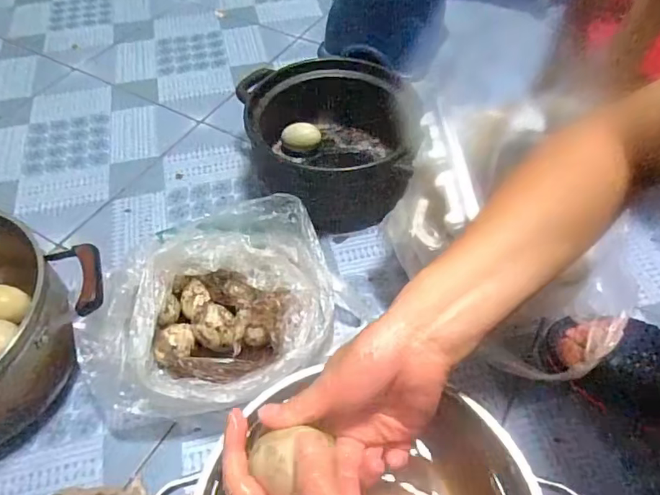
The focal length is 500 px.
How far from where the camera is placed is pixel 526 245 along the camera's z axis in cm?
33.2

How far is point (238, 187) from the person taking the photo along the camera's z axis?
74.0 centimetres

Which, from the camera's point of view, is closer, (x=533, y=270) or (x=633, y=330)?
(x=533, y=270)

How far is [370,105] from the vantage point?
77.8 centimetres

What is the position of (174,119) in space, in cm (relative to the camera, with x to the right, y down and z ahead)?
(-26.2, -21.6, 83.6)

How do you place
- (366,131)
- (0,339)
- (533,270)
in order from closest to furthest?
(533,270)
(0,339)
(366,131)

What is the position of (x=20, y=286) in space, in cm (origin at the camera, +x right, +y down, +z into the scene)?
(-39.4, 4.9, 63.1)

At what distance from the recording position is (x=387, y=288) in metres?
0.641

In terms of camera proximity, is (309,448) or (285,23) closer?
(309,448)

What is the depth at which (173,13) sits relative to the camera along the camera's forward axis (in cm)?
101.4

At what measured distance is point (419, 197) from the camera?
0.556 m

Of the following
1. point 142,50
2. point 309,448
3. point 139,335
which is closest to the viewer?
point 309,448

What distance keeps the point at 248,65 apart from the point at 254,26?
11.0 cm

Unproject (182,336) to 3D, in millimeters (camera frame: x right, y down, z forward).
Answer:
(-166, 100, 557)

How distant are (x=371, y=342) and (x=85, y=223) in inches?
21.59

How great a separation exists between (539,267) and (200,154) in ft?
1.947

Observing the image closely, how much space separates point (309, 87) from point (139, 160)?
0.289 meters

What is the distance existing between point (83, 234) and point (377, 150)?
0.449 m

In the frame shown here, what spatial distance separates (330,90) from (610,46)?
0.372 metres

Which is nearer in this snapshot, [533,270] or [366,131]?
[533,270]

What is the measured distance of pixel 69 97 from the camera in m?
0.871

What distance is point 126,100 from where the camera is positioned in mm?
867

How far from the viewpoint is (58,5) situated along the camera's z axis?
1.041m
